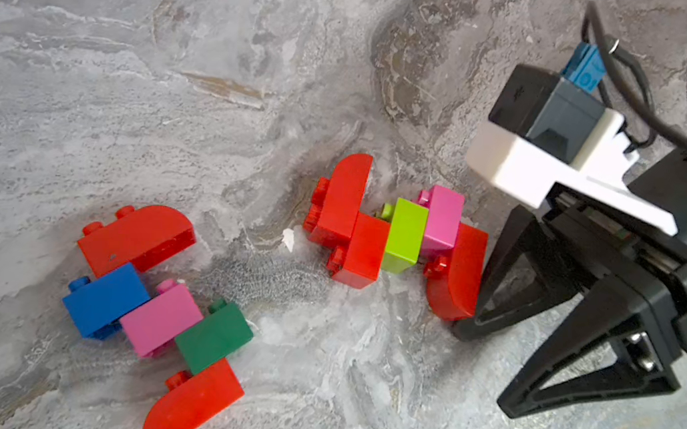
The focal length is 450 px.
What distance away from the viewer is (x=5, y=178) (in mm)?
236

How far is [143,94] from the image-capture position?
265mm

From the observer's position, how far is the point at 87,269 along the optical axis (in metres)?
0.232

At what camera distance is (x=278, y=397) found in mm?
235

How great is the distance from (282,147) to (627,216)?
7.27 inches

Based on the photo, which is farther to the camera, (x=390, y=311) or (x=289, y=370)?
(x=390, y=311)

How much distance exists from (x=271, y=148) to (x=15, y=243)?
0.138 metres

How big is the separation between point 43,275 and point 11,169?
0.184 ft

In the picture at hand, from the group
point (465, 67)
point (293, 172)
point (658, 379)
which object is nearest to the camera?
point (658, 379)

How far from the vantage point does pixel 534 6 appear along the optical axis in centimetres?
35.8

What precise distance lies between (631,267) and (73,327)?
262 millimetres

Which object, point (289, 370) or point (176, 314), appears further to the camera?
point (289, 370)

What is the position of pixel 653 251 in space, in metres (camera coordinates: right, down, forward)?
(0.137, 0.016, 0.195)

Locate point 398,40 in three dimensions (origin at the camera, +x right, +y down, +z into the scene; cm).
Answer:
(3.8, -11.2, 31.8)

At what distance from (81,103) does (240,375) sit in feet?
0.543

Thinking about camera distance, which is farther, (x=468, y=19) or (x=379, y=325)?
(x=468, y=19)

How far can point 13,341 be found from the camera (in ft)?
0.709

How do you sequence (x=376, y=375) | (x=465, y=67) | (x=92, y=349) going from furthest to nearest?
(x=465, y=67) → (x=376, y=375) → (x=92, y=349)

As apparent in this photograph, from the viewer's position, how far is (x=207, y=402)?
0.198m

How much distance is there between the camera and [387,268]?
0.850ft

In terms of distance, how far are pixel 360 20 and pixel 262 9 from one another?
6.6 centimetres

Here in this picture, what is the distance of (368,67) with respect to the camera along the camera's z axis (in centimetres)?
30.6

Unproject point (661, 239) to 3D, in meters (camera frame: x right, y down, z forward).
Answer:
(0.137, 0.011, 0.189)
